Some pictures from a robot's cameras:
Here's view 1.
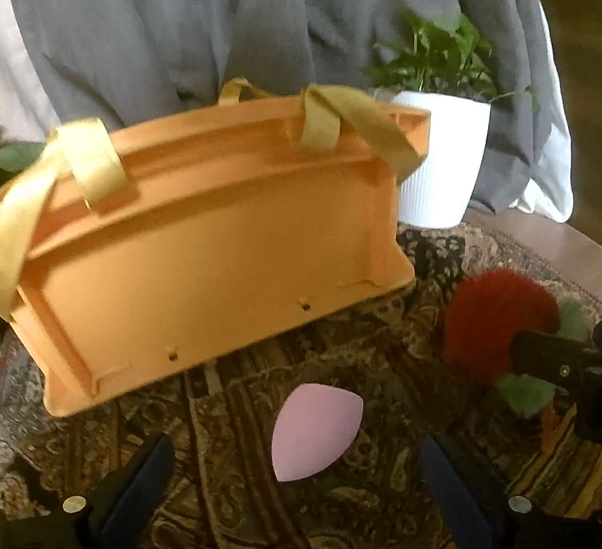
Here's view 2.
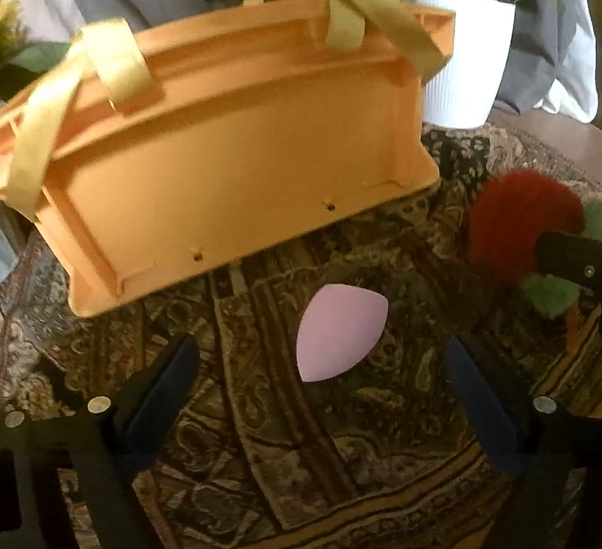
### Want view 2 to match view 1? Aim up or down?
up

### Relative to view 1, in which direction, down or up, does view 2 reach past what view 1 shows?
down

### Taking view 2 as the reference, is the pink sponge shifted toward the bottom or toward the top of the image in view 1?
toward the bottom

